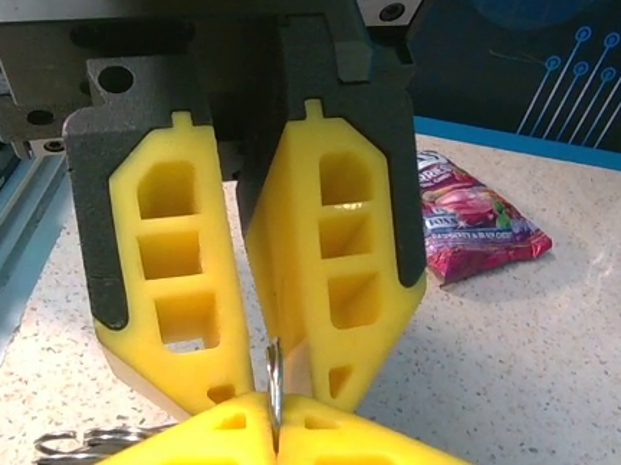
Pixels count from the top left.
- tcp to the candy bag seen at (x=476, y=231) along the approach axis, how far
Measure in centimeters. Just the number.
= 32.1
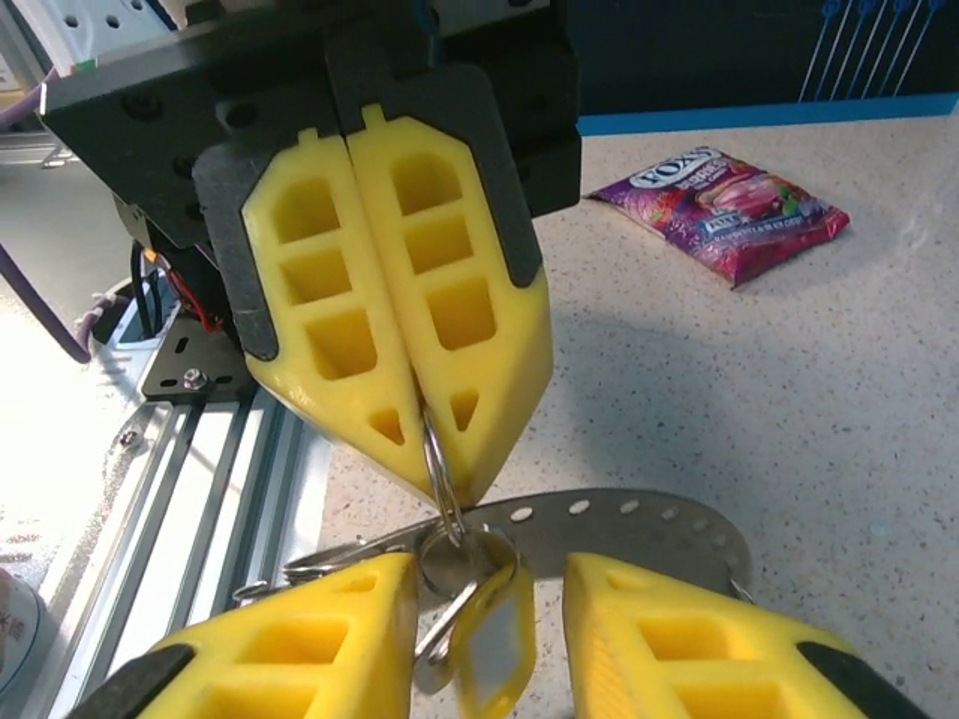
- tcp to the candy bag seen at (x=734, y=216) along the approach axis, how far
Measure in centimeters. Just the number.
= 37.4
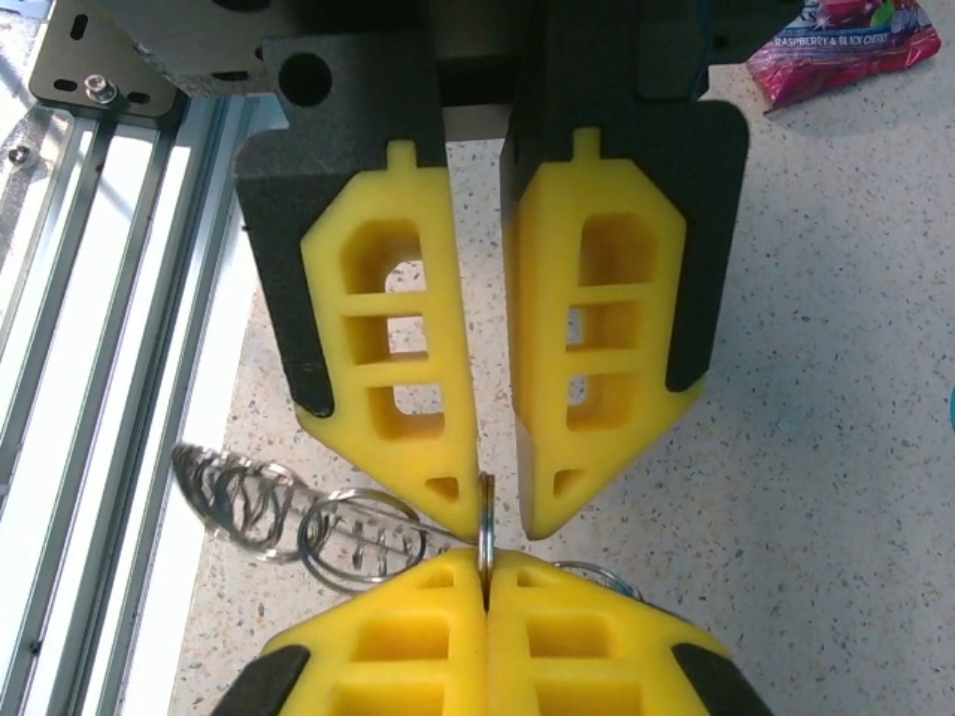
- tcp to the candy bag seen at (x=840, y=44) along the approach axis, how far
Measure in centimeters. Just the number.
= 32.4
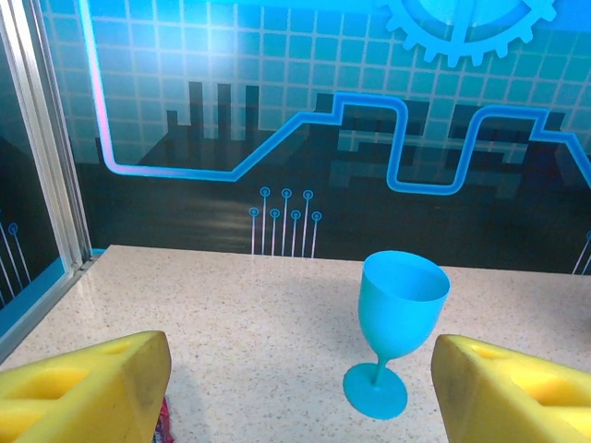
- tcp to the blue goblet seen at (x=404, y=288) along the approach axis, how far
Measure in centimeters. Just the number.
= 24.5
